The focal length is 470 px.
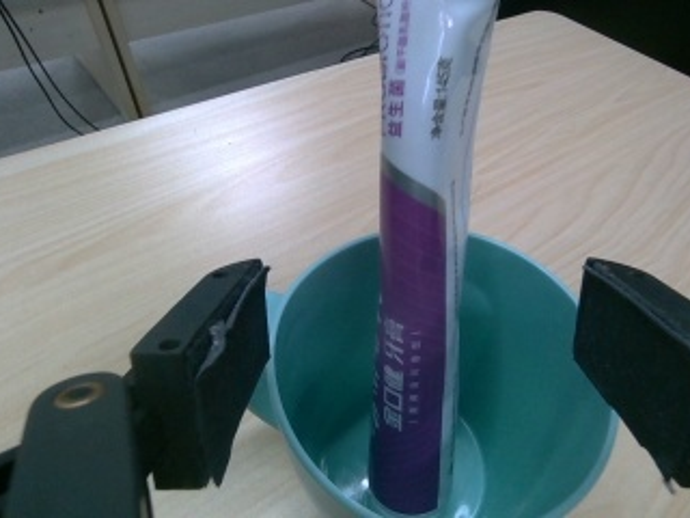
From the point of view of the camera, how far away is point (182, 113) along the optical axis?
35.4 cm

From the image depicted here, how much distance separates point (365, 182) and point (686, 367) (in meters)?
0.259

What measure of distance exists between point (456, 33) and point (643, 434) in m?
0.084

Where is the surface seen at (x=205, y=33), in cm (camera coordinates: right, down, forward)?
(-50.4, -82.2, 173.9)

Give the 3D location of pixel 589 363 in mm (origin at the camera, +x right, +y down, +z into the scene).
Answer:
(49, 21, 90)

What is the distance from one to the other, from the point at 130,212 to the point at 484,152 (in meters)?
0.241

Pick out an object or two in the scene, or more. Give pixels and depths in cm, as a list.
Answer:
- cup (522, 430): 15.5 cm

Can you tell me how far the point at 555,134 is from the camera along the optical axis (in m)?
0.357

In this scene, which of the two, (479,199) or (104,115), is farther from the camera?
(104,115)

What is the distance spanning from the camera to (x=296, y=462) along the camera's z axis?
3.99 inches

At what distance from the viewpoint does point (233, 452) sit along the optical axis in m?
0.198

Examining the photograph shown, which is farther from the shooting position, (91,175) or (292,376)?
(91,175)

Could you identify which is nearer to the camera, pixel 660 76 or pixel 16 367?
pixel 16 367

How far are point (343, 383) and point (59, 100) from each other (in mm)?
1613

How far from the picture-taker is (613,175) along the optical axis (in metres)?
0.326

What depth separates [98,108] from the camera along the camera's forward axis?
1.461 metres

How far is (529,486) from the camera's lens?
145 millimetres

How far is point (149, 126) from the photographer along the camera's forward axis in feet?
1.124
